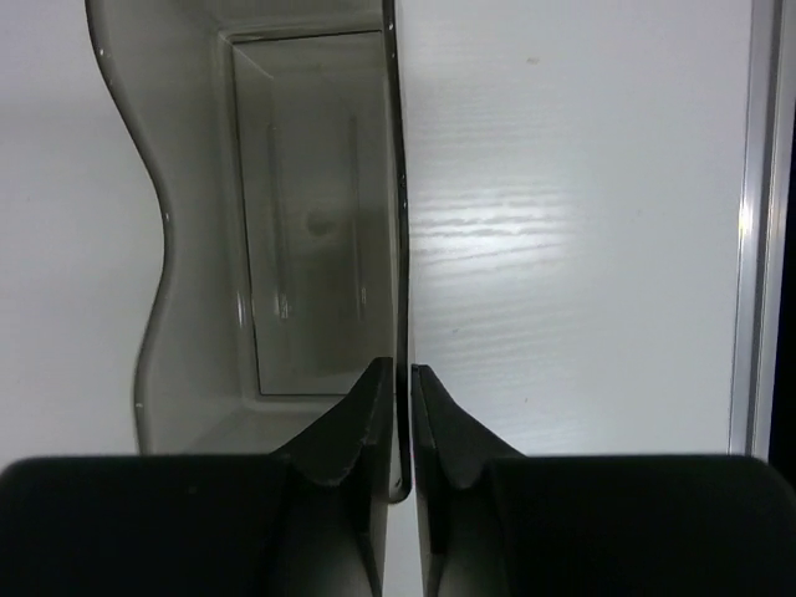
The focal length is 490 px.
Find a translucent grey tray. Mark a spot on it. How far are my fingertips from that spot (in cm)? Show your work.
Where the fingertips would meet: at (397, 375), depth ≈ 14.9 cm
Translucent grey tray: at (299, 212), depth ≈ 19.7 cm
Forward = object depth − fingertip depth = 19.7 − 14.9 = 4.8 cm
Right of the fingertips ≈ -4.1 cm
Down from the fingertips ≈ -5.9 cm
Distance = √(forward² + right² + down²) = √(4.8² + (-4.1)² + (-5.9)²) = 8.6 cm
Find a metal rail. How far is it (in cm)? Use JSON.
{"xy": [761, 224], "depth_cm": 21.3}
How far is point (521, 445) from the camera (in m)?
0.23
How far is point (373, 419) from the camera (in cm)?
9.8
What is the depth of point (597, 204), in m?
0.21
